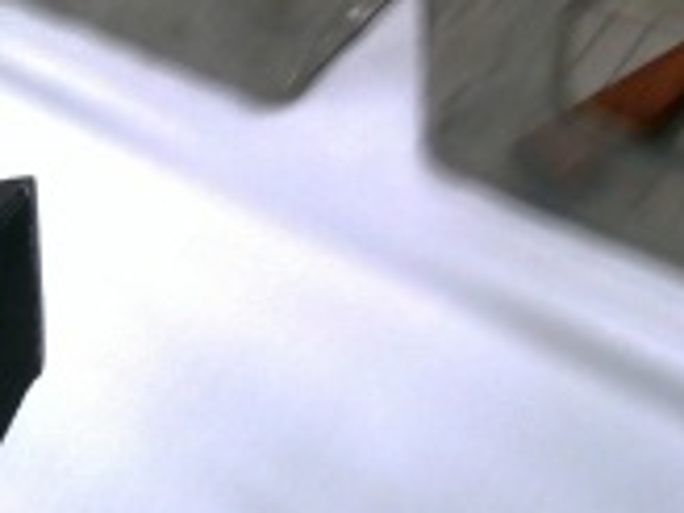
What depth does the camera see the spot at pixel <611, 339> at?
About 18.2cm.
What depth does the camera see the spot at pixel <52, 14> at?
About 26.4cm.
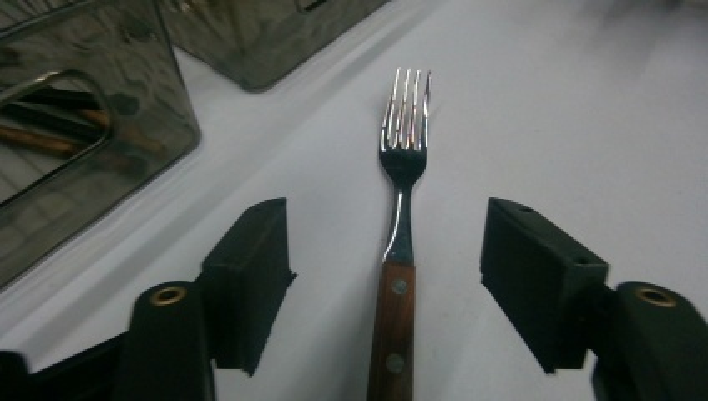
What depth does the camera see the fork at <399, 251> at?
About 14.8cm.
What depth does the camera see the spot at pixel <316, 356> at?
About 12.9cm.
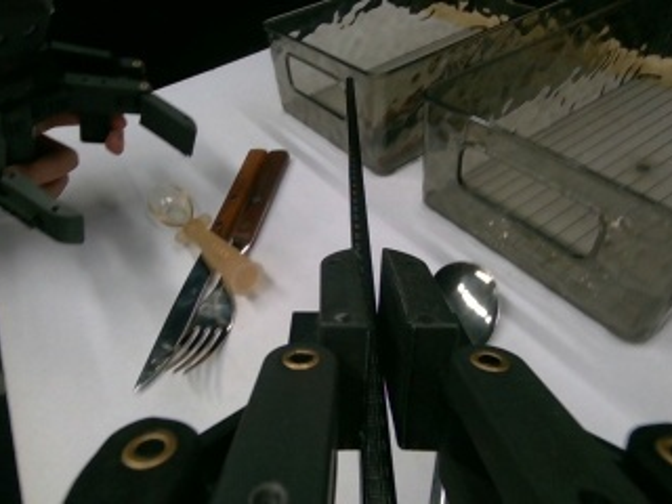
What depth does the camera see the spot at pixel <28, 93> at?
About 24.3cm.
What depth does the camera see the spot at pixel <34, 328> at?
About 26.6cm.
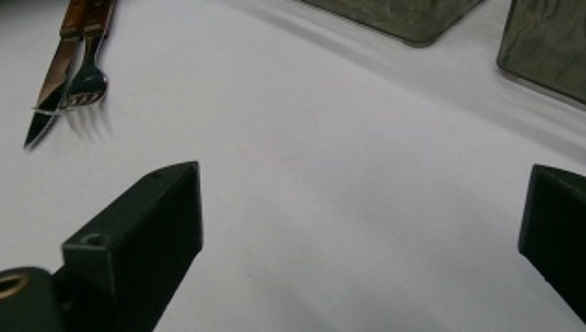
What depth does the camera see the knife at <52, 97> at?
About 24.4cm.
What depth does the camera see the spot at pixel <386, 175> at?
About 16.5cm.
